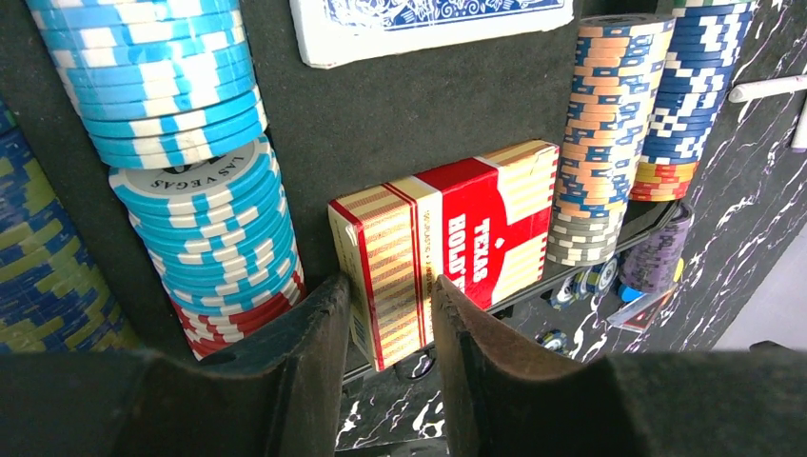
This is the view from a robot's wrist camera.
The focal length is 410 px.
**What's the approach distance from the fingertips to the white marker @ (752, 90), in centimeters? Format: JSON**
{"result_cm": 20.1}

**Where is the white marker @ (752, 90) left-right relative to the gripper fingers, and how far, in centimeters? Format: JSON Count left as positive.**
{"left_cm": -27.5}

